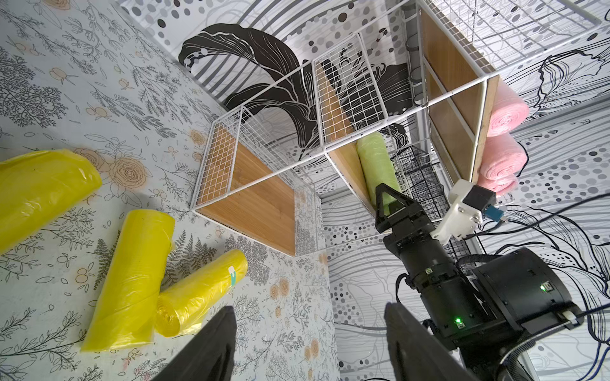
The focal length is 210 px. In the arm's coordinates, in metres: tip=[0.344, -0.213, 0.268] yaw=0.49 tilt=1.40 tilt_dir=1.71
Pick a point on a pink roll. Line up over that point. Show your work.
Pink roll: pixel (505, 157)
Where the gripper would land: (45, 351)
Gap right in the image: about 0.194 m
Gap up in the image: about 0.191 m
Image right, in the arm's axes = (cos(yaw), sin(yaw)) = (cos(0.49), sin(0.49)) = (0.882, 0.471)
Image up, in the arm's axes = (-sin(yaw), cos(yaw)) = (-0.471, 0.882)
Move = gap right * image right + gap up * image up = 0.194 * (0.882, 0.471) + 0.191 * (-0.471, 0.882) = (0.081, 0.260) m
New position = tip + move = (0.344, -0.213) + (0.081, 0.260) = (0.425, 0.047) m
Length of the move = sqrt(0.081^2 + 0.260^2) = 0.272 m
Lined up before moving (within 0.02 m)? 0.272 >= 0.02, so no
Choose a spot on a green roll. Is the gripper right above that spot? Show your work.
Green roll: pixel (378, 167)
Where the gripper would land: (45, 351)
Gap right in the image: about 0.206 m
Gap up in the image: about 0.263 m
Image right, in the arm's axes = (cos(yaw), sin(yaw)) = (cos(0.49), sin(0.49)) = (0.882, 0.471)
Image up, in the arm's axes = (-sin(yaw), cos(yaw)) = (-0.471, 0.882)
Move = gap right * image right + gap up * image up = 0.206 * (0.882, 0.471) + 0.263 * (-0.471, 0.882) = (0.058, 0.329) m
New position = tip + move = (0.344, -0.213) + (0.058, 0.329) = (0.402, 0.116) m
Length of the move = sqrt(0.058^2 + 0.329^2) = 0.334 m
Lined up (within 0.02 m)? 0.334 >= 0.02, so no
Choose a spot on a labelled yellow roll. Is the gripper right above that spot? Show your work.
Labelled yellow roll: pixel (68, 180)
Where the gripper would land: (45, 351)
Gap right in the image: about -0.069 m (as if seen from straight overhead; perspective puts the point's pixel right of the landing spot)
Gap up in the image: about 0.111 m
Image right, in the arm's axes = (cos(yaw), sin(yaw)) = (cos(0.49), sin(0.49)) = (0.882, 0.471)
Image up, in the arm's axes = (-sin(yaw), cos(yaw)) = (-0.471, 0.882)
Move = gap right * image right + gap up * image up = -0.069 * (0.882, 0.471) + 0.111 * (-0.471, 0.882) = (-0.113, 0.065) m
New position = tip + move = (0.344, -0.213) + (-0.113, 0.065) = (0.231, -0.148) m
Length of the move = sqrt((-0.113)^2 + 0.065^2) = 0.130 m
Lined up (within 0.02 m)? 0.130 >= 0.02, so no
